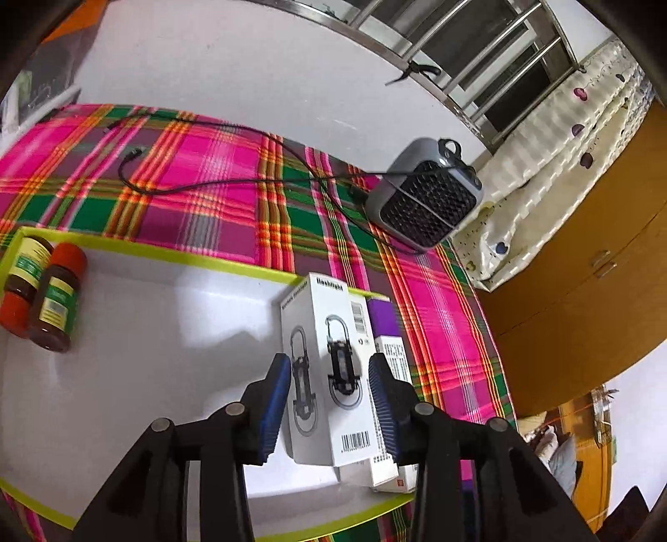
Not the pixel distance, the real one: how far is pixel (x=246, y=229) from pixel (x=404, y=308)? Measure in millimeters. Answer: Approx. 173 mm.
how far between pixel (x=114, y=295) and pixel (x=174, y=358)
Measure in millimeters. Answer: Approx. 57 mm.
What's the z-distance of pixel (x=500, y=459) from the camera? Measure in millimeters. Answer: Approx. 48 mm.
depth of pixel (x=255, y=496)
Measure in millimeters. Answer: Approx. 104 mm.
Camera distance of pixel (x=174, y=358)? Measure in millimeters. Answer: Approx. 122 mm.
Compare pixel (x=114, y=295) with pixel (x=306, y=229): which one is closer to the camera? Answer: Pixel (x=114, y=295).
